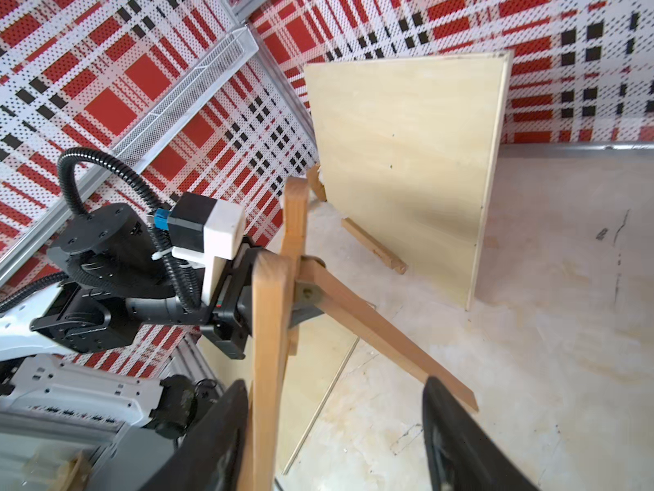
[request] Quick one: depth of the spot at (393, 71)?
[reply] 34.2 cm
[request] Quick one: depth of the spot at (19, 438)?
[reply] 64.6 cm
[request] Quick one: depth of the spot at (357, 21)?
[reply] 57.8 cm
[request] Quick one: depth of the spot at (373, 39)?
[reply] 59.3 cm
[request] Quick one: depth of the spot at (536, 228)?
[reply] 45.5 cm
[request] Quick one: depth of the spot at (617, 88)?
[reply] 43.5 cm
